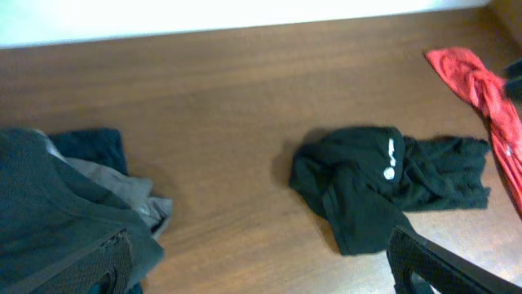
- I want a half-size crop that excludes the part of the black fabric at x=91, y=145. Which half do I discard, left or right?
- left
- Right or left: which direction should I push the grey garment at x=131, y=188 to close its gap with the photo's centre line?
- right
